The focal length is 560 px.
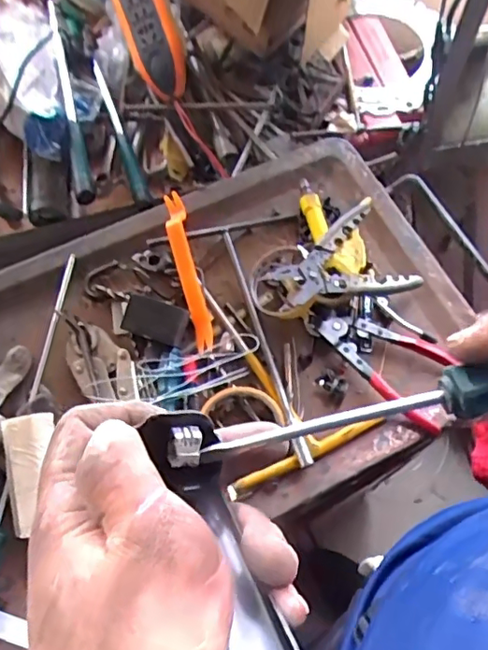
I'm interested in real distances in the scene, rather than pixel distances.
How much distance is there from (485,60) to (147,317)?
806mm

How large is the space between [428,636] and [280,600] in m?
0.11

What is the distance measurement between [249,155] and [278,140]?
5.2 centimetres

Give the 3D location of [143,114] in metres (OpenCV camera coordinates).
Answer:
(-0.157, -0.330, 0.909)

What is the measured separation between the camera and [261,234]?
67.7 centimetres

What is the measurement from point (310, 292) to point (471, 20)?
45.6cm

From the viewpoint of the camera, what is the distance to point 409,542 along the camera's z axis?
462mm

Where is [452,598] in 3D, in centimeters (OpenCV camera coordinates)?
(9.8, 12.8, 25.5)

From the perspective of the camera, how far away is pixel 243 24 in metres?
0.85

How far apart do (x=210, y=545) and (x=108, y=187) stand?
79.3 centimetres

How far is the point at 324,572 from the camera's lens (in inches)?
44.08

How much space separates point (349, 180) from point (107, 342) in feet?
1.16

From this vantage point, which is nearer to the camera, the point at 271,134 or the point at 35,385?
the point at 35,385

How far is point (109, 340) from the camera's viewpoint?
0.62 m

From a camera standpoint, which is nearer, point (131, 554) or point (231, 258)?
point (131, 554)

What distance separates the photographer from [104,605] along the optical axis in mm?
150

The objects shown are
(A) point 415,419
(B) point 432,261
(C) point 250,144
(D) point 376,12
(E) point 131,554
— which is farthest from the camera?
(D) point 376,12

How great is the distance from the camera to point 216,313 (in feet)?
2.08

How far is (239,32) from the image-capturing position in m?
0.87

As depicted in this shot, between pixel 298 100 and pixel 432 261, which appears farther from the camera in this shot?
pixel 298 100

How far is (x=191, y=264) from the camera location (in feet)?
2.10

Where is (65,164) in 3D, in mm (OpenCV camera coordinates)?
(-255, -229, 831)

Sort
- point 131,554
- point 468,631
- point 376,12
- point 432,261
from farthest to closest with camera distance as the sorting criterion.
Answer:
1. point 376,12
2. point 432,261
3. point 468,631
4. point 131,554
